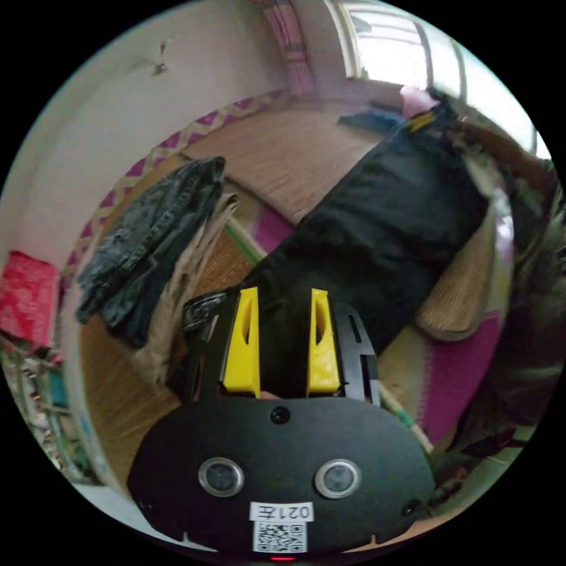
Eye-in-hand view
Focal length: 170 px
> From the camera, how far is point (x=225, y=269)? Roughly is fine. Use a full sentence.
The depth of point (x=225, y=269) is 29cm.
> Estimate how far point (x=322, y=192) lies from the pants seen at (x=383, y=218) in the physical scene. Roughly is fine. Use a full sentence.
A string stretched from the pants seen at (x=383, y=218) to point (x=322, y=192) would measure 15cm.
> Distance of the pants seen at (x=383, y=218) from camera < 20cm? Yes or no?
No.
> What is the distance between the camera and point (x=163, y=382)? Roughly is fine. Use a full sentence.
From where the picture was taken, point (x=163, y=382) is about 22cm away.
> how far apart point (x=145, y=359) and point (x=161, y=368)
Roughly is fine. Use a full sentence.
The vector from point (x=145, y=359) to point (x=161, y=368) has a length of 3cm.
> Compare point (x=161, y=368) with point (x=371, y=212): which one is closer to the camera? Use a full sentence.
Point (x=161, y=368) and point (x=371, y=212) differ in depth, and the closer of them is point (x=161, y=368).
